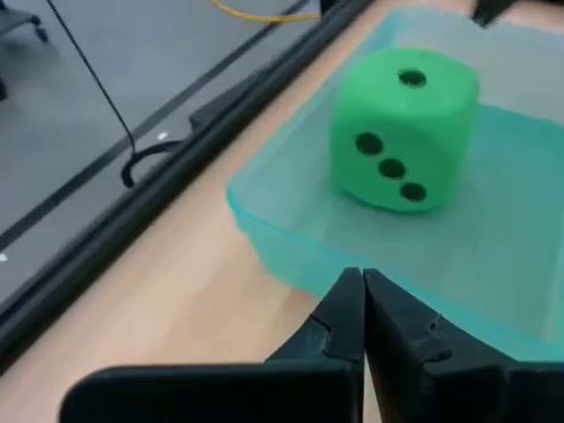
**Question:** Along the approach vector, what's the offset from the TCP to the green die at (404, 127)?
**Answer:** Close to 11.1 centimeters.

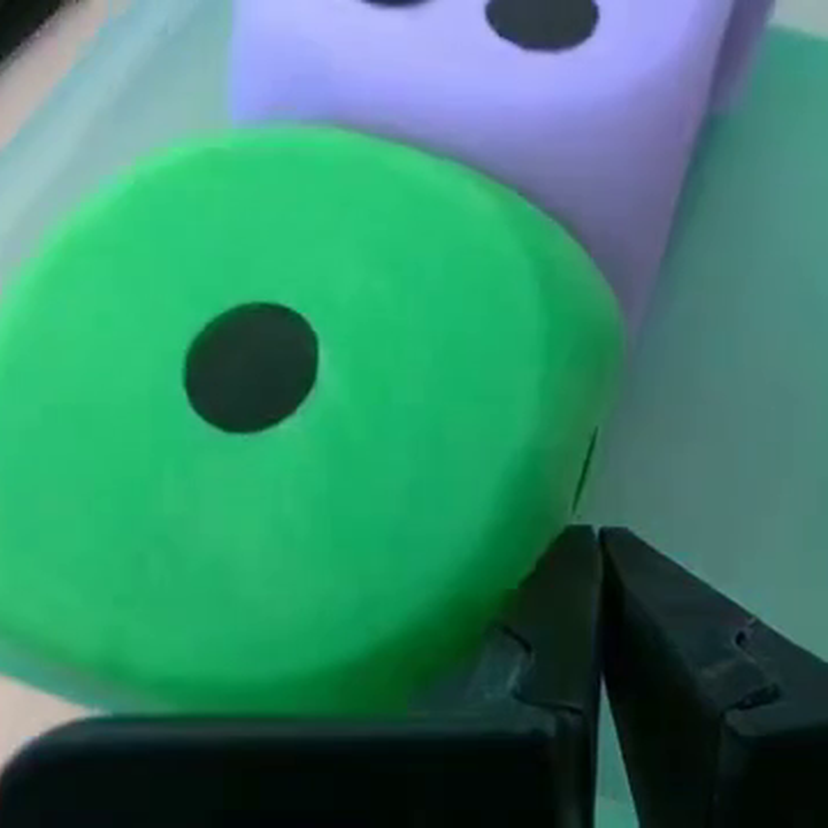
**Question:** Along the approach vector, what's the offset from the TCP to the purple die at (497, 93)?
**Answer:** Close to 3.0 centimeters.

